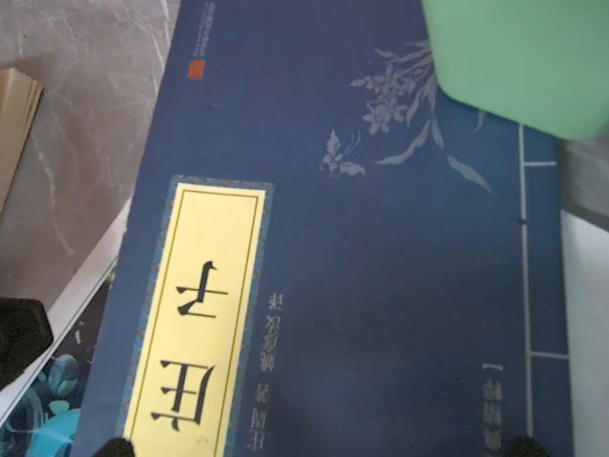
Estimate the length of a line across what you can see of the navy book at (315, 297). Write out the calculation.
Actual size: about 13.3 cm
Edge pixels: (110, 293), (564, 304)
Size in the image = sqrt((564 - 110)^2 + (304 - 293)^2) = 454 px
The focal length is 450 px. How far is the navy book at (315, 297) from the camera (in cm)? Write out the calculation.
Distance from the camera = focal length * actual size / size in the image = 450 * 13.3 / 454 = 13.2 cm
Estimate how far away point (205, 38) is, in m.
0.168
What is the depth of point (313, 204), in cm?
14.5
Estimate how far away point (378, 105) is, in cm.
15.0
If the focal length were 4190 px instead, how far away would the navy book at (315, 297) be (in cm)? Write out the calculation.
Distance from the camera = focal length * actual size / size in the image = 4190 * 13.3 / 454 = 122.7 cm
